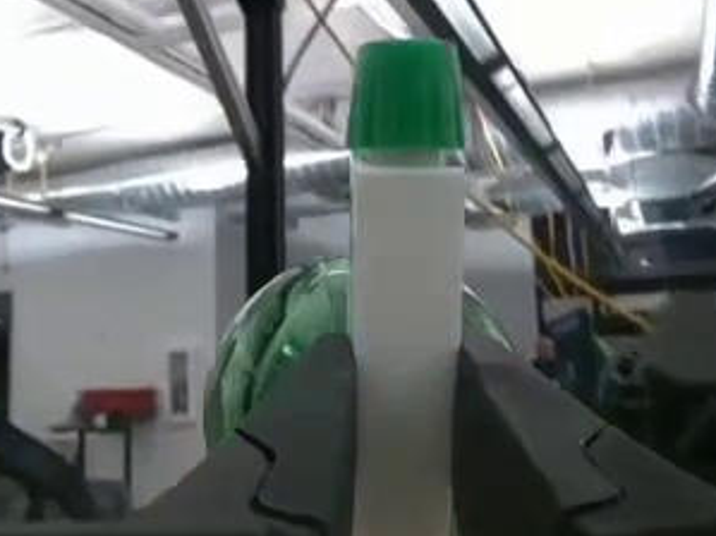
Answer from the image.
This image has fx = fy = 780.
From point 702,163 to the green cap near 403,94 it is 5688 millimeters.
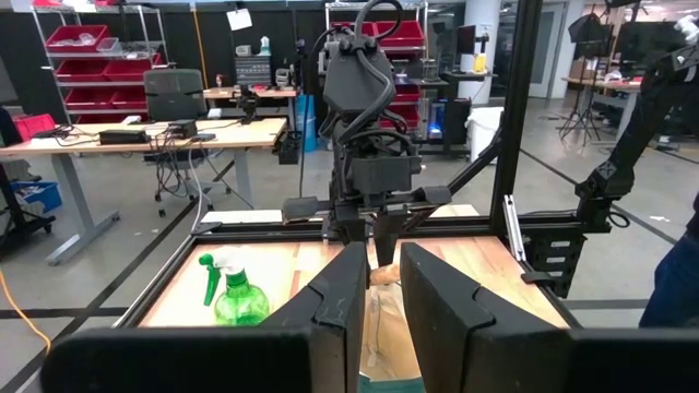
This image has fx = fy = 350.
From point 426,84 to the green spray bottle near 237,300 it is 3725 millimeters.
